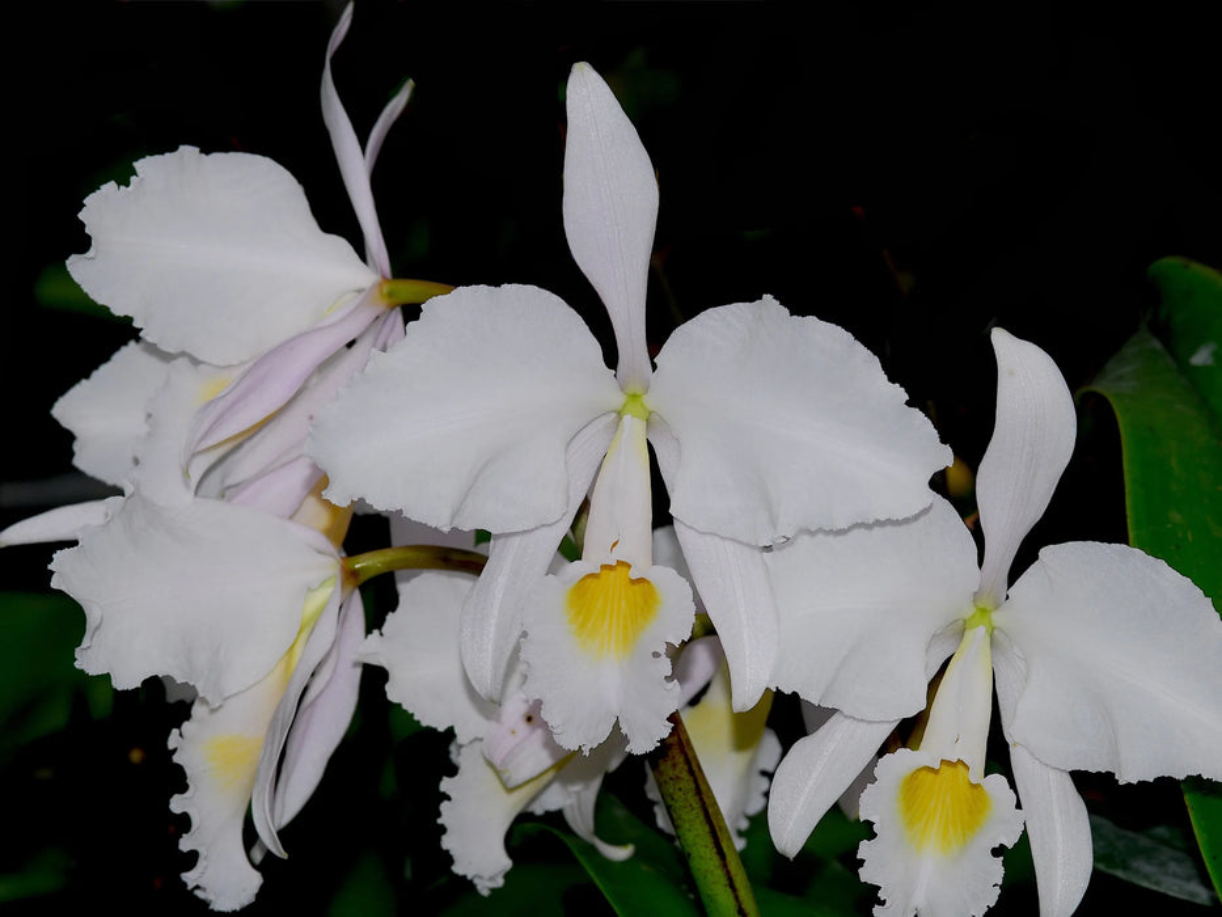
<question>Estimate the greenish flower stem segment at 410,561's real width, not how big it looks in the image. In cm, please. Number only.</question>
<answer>0.6</answer>
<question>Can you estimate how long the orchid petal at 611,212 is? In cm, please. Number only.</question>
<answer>7.9</answer>
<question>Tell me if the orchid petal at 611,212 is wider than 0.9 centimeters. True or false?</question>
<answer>True</answer>
